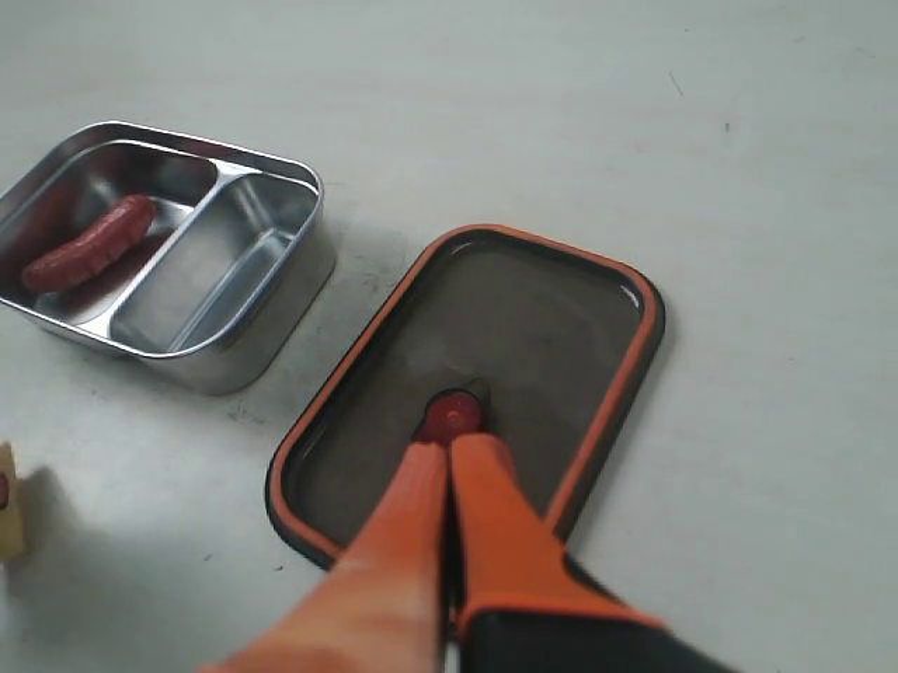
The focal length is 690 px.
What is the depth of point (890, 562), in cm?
29.8
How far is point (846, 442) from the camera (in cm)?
33.2
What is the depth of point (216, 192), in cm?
44.5
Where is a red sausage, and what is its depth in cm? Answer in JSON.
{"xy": [79, 260], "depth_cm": 47.4}
